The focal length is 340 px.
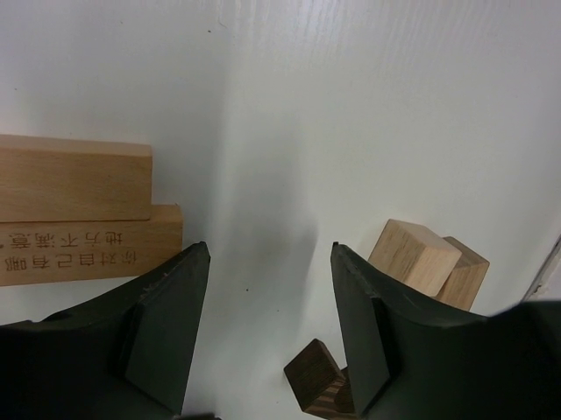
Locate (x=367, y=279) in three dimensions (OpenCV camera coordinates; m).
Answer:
(0.025, 0.020, 0.100)

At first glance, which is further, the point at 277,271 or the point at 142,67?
the point at 277,271

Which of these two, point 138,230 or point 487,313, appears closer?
point 138,230

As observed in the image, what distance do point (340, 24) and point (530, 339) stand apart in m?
0.129

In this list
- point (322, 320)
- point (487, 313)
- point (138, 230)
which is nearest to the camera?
point (138, 230)

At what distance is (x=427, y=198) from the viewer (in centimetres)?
19.3

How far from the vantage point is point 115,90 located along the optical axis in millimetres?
114

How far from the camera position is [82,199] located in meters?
0.113

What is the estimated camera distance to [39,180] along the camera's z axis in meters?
0.106

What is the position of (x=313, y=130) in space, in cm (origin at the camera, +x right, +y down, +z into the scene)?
(1.3, -3.4, 14.8)

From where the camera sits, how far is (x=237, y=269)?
166 mm

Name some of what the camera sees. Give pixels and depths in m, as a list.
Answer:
- tan cube (415, 253): 0.171 m
- tan bars (74, 178): 0.110 m
- dark block (316, 371): 0.201 m

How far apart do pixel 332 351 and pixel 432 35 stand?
189 mm

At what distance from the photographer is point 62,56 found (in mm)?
105

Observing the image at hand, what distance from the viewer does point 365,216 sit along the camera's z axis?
7.17 inches

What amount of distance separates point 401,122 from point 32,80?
14.5 centimetres

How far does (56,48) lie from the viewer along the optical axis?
10.3 centimetres

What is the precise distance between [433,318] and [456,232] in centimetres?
16.8
